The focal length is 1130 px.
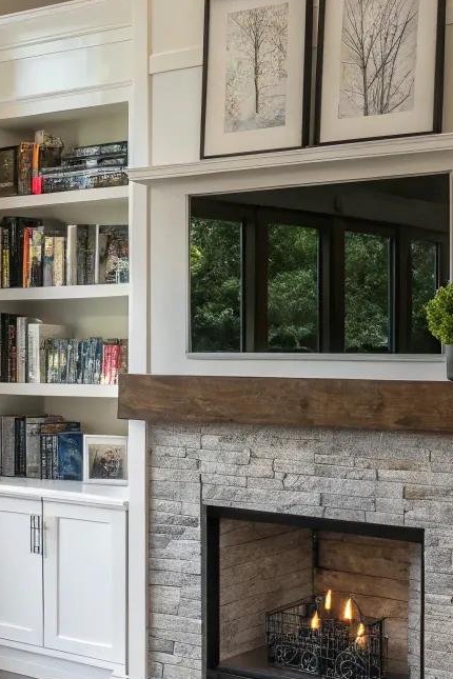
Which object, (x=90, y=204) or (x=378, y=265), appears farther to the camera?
(x=90, y=204)

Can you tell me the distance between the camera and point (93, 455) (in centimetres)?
478

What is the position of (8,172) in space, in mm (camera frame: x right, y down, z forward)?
(-974, -749, 5046)

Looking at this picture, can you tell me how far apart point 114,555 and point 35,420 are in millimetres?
842

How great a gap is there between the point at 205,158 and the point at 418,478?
1.40m

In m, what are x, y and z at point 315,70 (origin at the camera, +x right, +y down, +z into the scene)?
(0.31, -0.93, 3.93)

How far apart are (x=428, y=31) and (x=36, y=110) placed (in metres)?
1.90

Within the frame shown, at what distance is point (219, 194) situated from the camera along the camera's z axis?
4.20 m

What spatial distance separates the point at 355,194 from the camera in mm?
3869

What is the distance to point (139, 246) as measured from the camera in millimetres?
4434

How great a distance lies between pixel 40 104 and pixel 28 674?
2.45m

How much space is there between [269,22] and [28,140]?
1.60 meters

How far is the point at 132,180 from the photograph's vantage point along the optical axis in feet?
14.4

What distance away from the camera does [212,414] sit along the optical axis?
4.15 m

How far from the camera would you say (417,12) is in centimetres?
374

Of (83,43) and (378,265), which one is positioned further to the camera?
(83,43)

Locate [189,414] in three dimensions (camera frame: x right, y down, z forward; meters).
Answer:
(-0.14, 0.28, 4.20)

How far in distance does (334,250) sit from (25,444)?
1868mm

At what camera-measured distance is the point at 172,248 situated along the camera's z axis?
4.34 metres

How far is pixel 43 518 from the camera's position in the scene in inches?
185
